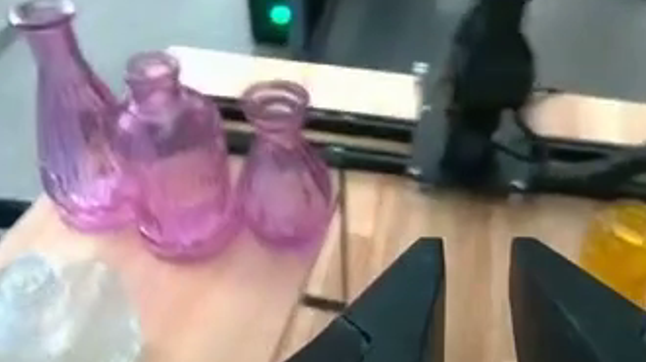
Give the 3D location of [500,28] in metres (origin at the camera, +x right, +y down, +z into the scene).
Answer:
(0.157, -0.136, 0.543)

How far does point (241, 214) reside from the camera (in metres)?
0.425

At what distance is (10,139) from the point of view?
209.4 cm

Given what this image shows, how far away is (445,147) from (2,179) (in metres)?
1.659

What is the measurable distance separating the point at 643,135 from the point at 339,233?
383 millimetres

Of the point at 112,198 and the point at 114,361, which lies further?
the point at 112,198

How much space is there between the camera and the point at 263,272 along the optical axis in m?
0.413

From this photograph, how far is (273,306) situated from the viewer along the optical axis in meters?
0.394

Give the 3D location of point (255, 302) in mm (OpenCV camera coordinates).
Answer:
(-39, 73, 397)

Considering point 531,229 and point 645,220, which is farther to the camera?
point 531,229

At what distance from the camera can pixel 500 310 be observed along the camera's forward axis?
0.551 m

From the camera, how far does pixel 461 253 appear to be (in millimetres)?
599

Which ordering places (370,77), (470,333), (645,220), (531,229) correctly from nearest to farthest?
(645,220) → (470,333) → (531,229) → (370,77)

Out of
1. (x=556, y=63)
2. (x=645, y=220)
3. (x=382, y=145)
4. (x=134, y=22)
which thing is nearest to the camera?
(x=645, y=220)

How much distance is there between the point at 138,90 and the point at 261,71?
0.478 m

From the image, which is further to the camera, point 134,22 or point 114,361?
point 134,22

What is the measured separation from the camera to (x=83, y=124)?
15.90 inches

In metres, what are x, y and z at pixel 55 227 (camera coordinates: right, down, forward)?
(-0.171, 0.030, 0.448)

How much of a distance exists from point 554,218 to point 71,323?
470 millimetres

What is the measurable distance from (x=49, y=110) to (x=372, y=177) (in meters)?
0.353

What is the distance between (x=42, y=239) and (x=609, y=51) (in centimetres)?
233.6

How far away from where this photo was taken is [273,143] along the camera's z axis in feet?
1.235

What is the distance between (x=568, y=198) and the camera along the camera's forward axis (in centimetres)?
64.2
